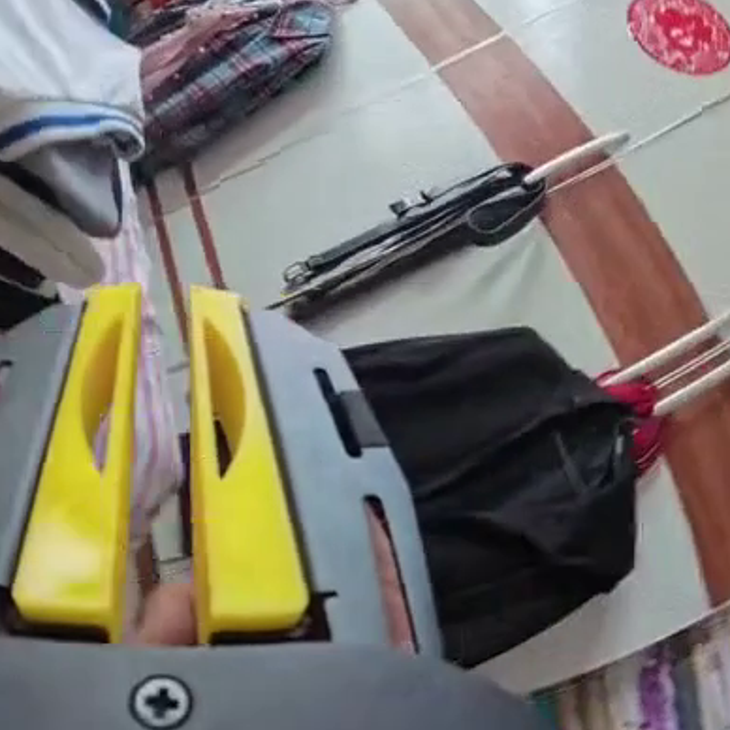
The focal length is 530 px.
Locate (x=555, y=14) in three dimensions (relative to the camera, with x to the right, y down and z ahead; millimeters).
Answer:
(663, -995, 1402)

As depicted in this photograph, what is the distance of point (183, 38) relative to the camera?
56.26 inches

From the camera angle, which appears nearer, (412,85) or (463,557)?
(463,557)

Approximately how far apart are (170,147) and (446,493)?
1.363 m

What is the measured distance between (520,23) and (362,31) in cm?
51.6

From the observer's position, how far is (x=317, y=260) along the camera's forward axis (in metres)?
1.266

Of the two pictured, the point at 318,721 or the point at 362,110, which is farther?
the point at 362,110

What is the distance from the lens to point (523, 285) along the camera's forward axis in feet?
3.992

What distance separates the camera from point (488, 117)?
1365 mm

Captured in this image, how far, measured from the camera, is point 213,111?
4.868 ft

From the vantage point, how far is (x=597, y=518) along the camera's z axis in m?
0.658

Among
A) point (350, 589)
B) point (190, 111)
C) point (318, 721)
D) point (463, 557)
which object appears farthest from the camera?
point (190, 111)

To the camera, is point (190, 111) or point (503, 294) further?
point (190, 111)

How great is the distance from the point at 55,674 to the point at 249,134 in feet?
5.665

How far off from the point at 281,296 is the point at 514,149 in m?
0.716

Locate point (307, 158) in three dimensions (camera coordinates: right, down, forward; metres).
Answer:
(-0.143, -0.597, 1.481)

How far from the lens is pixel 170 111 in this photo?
144.1cm

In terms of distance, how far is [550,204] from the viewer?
1.251 m

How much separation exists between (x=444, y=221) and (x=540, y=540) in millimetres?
786

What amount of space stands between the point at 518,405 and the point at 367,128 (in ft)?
3.234

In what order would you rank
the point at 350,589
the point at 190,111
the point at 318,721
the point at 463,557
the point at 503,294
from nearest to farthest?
1. the point at 318,721
2. the point at 350,589
3. the point at 463,557
4. the point at 503,294
5. the point at 190,111

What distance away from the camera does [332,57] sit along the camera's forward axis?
5.132 ft

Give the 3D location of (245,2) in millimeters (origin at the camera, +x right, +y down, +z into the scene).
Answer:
(-313, -1195, 1478)
